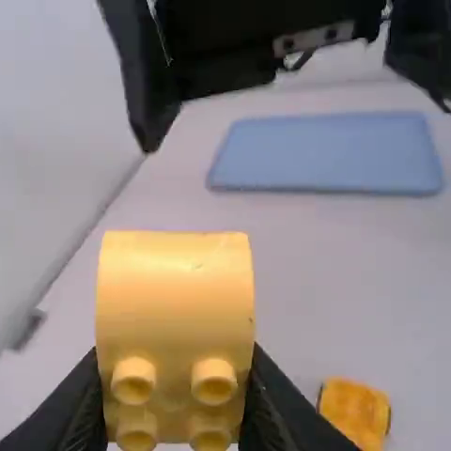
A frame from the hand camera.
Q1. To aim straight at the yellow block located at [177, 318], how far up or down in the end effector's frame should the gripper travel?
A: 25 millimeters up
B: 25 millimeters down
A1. A

